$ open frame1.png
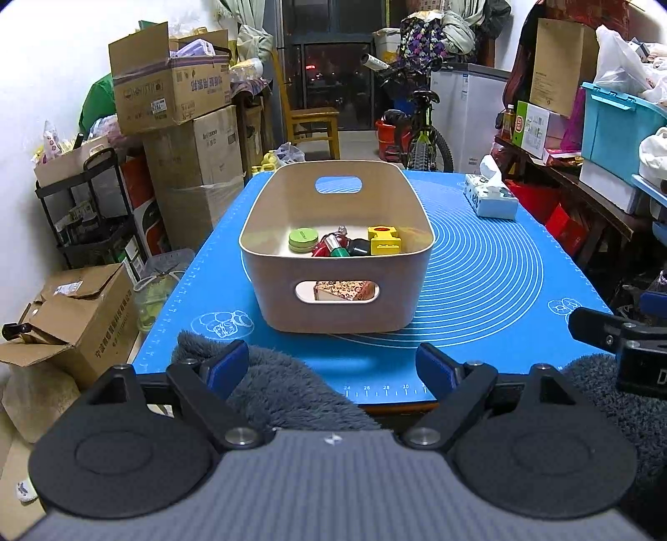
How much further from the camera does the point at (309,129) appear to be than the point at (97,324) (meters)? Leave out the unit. 1.682
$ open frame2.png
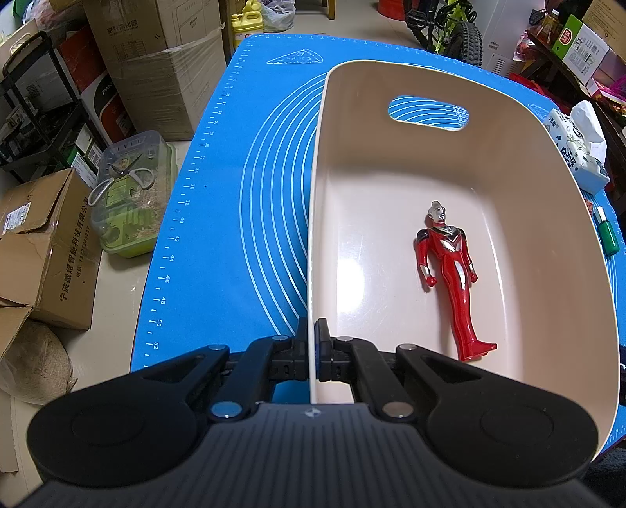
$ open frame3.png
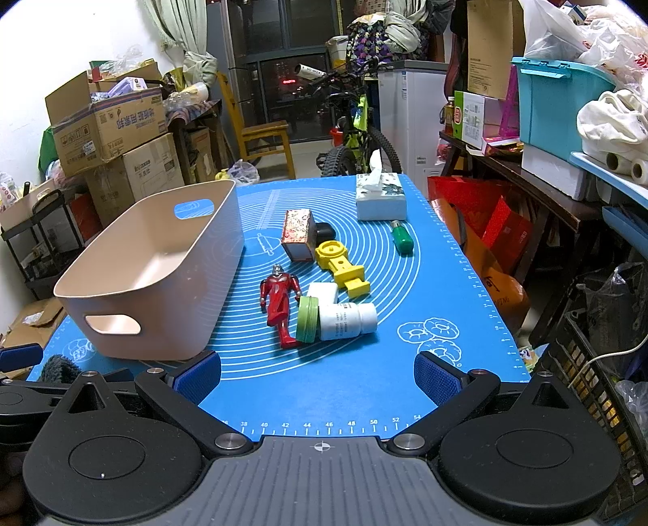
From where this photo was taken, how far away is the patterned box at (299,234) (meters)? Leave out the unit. 0.416
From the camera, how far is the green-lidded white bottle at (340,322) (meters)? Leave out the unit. 0.304
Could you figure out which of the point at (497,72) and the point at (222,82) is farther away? point at (222,82)
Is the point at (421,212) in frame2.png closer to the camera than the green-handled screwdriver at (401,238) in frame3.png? yes
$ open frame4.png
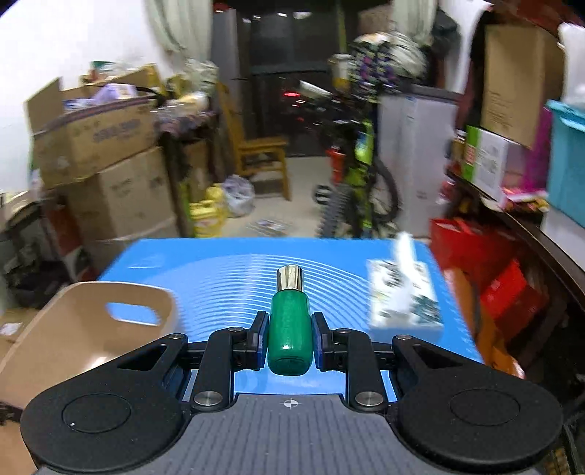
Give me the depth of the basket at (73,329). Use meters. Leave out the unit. 0.274
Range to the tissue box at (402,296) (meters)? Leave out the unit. 0.285
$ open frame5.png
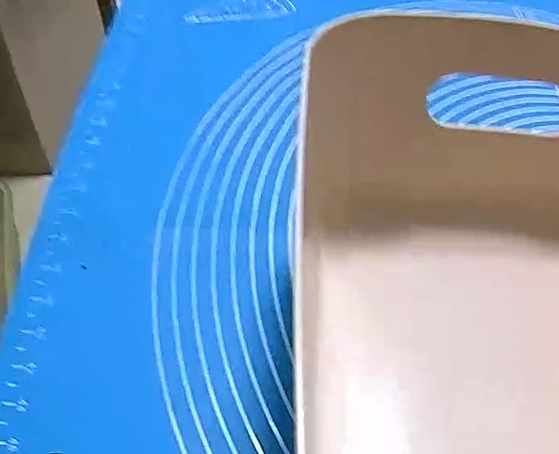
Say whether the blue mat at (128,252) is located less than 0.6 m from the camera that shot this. yes
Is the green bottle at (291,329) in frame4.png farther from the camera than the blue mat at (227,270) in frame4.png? no
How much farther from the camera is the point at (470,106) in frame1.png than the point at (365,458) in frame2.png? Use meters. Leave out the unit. 1.338
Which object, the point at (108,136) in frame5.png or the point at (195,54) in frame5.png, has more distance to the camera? point at (195,54) in frame5.png
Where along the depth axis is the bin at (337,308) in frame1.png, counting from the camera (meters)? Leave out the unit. 0.317
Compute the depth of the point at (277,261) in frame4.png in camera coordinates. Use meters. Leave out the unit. 0.507
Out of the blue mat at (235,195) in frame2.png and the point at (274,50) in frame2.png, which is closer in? blue mat at (235,195) in frame2.png
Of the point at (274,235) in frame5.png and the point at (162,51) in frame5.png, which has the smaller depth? point at (274,235) in frame5.png
